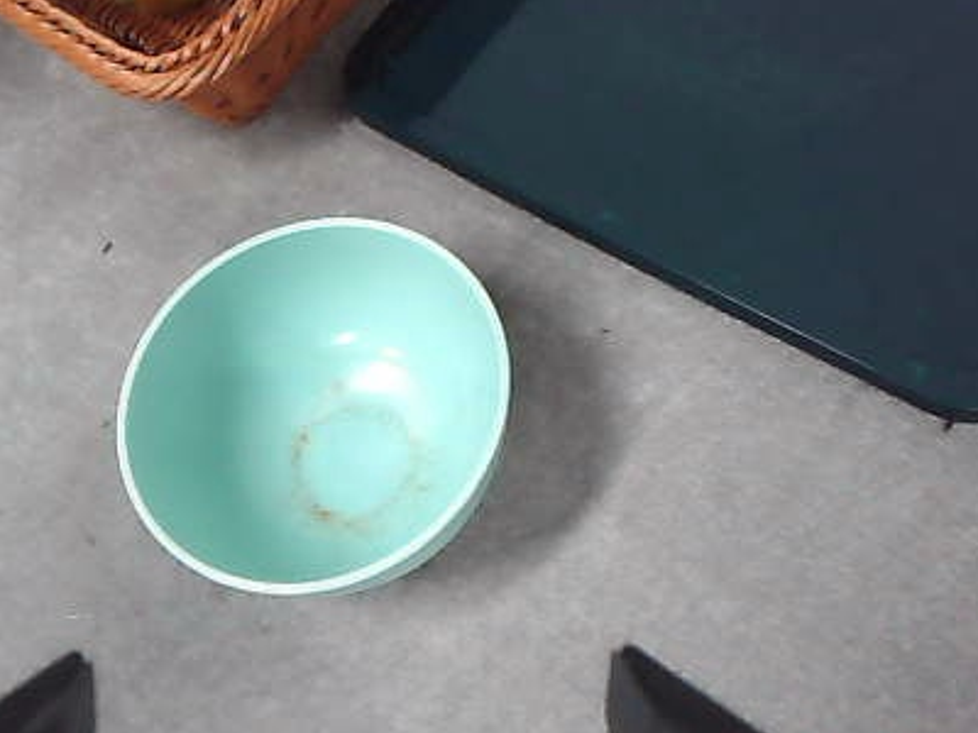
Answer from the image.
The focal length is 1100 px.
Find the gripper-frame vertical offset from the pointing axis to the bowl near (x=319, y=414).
6.3 centimeters down.
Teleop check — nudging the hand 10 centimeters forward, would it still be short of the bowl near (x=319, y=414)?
Yes.
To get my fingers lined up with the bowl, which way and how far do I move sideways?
1.1 centimeters to the left.
